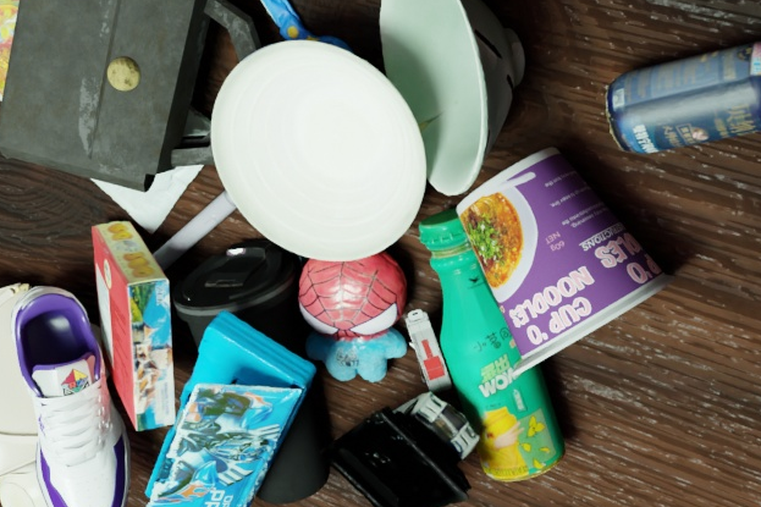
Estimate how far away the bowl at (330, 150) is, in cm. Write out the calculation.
Edges: (318, 41), (318, 259)
Real size across the line of sight ≈ 16.8 cm
Apparent size = 259 - 41 = 218 px
Focal length ≈ 1120 px
Distance from the camera = focal length × real size / apparent size = 1120 × 16.8 / 218 = 86.3 cm
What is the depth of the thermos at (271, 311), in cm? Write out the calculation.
Edges: (212, 255), (319, 489)
Real size across the line of sight ≈ 22.4 cm
Apparent size = √((319 - 212)² + (489 - 255)²) = 257 px
Distance from the camera = focal length × real size / apparent size = 1120 × 22.4 / 257 = 97.6 cm
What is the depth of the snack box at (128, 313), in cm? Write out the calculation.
Edges: (124, 221), (150, 429)
Real size across the line of sight ≈ 19.0 cm
Apparent size = √((150 - 124)² + (429 - 221)²) = 210 px
Distance from the camera = focal length × real size / apparent size = 1120 × 19.0 / 210 = 101.3 cm
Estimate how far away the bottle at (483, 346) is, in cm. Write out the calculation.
Edges: (440, 212), (533, 477)
Real size across the line of sight ≈ 21.5 cm
Apparent size = √((533 - 440)² + (477 - 212)²) = 281 px
Distance from the camera = focal length × real size / apparent size = 1120 × 21.5 / 281 = 85.7 cm
